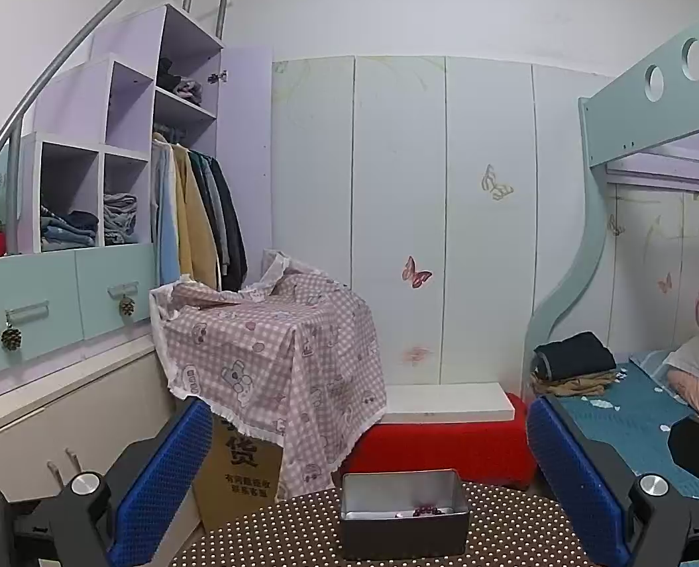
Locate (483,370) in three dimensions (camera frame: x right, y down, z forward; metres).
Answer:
(0.607, 0.394, 1.760)

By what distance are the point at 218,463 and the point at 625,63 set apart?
246.5 cm

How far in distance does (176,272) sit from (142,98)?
63.6 cm

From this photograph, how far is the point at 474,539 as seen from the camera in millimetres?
415

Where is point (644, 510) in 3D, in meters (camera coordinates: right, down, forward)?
(0.055, 0.044, 0.054)

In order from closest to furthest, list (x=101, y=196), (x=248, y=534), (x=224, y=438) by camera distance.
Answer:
(x=248, y=534) < (x=101, y=196) < (x=224, y=438)

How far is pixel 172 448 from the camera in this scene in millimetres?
92

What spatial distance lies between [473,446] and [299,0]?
2.176 meters

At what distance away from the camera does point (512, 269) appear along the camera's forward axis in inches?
66.35

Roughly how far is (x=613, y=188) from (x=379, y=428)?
4.819 feet

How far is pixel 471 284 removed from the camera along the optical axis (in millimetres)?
1723

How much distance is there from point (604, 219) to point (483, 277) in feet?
2.063

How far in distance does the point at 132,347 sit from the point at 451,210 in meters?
1.338

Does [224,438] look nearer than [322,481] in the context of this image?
No

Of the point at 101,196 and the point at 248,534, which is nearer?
the point at 248,534

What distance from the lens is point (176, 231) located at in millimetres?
1283

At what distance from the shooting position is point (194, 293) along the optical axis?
122.5cm

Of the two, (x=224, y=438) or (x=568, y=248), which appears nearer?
(x=224, y=438)

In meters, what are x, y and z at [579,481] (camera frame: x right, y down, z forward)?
(0.050, 0.044, 0.072)

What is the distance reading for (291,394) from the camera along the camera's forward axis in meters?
1.017

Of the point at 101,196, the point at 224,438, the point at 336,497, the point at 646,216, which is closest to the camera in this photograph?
the point at 336,497

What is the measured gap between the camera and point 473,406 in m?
1.523

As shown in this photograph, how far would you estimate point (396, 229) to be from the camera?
1741mm
